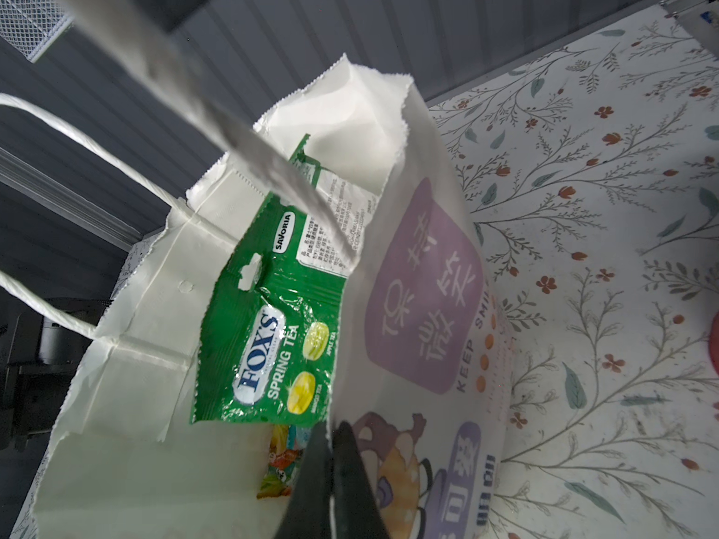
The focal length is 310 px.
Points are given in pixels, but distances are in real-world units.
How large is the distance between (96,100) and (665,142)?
82.5cm

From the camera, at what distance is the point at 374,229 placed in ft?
0.316

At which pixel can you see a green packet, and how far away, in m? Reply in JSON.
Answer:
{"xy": [275, 327], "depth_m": 0.171}

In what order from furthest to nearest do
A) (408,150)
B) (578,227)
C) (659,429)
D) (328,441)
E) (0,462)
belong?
1. (0,462)
2. (578,227)
3. (659,429)
4. (408,150)
5. (328,441)

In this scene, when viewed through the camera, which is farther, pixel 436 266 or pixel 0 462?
pixel 0 462

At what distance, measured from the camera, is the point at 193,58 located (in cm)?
47.3

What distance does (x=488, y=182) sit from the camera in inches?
15.92

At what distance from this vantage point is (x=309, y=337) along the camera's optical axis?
0.538 ft

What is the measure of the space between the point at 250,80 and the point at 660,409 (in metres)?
0.626

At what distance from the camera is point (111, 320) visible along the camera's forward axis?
0.160m

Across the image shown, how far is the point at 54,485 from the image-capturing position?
13.8 cm

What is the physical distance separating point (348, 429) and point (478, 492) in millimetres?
162

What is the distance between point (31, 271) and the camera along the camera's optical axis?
629 millimetres

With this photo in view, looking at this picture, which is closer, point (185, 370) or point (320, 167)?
point (320, 167)

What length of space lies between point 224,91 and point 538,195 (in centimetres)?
51.2

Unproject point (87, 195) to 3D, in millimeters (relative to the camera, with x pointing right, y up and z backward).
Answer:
(-677, 173, -713)

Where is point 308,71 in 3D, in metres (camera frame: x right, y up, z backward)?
(-0.085, 0.306, -0.500)

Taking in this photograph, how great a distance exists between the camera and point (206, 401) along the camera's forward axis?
0.170 metres
